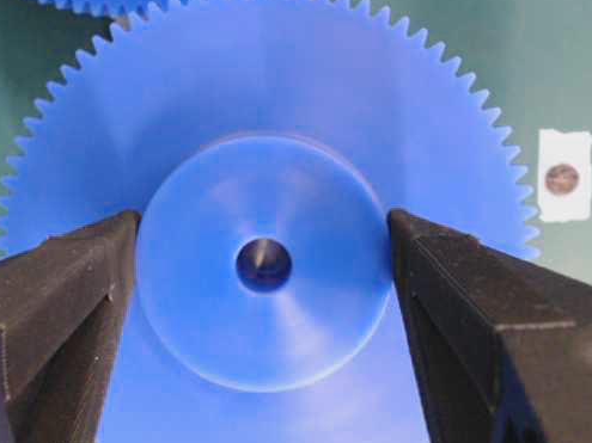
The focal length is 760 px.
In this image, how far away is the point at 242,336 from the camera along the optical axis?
6.07 inches

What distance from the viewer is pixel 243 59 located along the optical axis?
0.513ft

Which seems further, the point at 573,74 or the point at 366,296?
the point at 573,74

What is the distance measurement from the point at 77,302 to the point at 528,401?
0.229 ft

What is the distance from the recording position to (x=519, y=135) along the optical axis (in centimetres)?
24.8

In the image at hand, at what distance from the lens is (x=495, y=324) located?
0.336 feet

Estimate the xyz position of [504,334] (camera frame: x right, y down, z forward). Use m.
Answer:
(0.027, 0.015, 0.099)

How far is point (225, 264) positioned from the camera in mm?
152

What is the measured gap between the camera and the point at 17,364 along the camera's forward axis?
0.321 feet

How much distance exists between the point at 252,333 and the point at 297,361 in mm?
10

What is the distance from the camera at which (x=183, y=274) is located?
15.1 cm

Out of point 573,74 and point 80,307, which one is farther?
point 573,74

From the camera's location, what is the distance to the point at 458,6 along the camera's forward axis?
243mm

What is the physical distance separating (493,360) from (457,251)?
35 millimetres

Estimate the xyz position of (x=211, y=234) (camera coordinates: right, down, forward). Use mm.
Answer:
(-17, 3, 150)

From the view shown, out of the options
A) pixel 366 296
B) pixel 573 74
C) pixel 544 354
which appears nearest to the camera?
pixel 544 354

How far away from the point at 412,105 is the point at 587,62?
4.37 inches

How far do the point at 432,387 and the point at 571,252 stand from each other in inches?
5.49

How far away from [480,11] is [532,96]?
32 millimetres

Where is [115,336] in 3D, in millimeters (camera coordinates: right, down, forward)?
(-34, 22, 145)

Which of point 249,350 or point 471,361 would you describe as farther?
point 249,350

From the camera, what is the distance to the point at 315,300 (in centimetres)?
15.3

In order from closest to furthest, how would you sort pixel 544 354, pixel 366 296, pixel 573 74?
pixel 544 354
pixel 366 296
pixel 573 74
